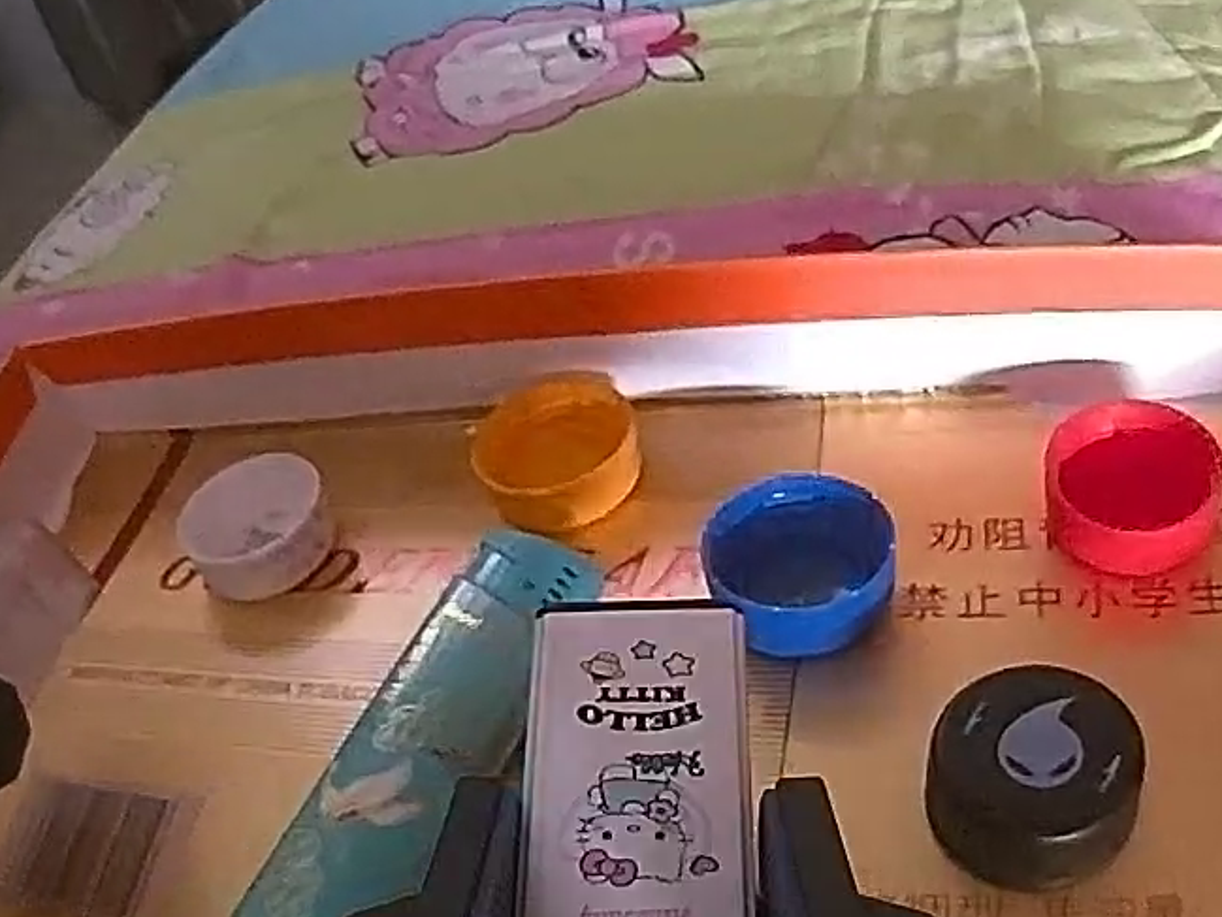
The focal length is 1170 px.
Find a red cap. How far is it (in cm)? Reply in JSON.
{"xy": [1136, 475], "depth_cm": 17.9}
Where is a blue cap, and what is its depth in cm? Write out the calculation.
Location: (801, 552)
Endpoints: (705, 565), (895, 565)
Apparent span = 895 - 705 = 190 px
True span: about 2.9 cm
Depth = focal length * true span / apparent span = 1170 * 2.9 / 190 = 17.9 cm
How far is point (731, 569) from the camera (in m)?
0.18
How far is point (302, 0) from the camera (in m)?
0.48
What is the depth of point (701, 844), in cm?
11.6
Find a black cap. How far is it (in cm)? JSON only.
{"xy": [1030, 789], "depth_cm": 13.9}
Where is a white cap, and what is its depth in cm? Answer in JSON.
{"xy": [257, 526], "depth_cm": 21.4}
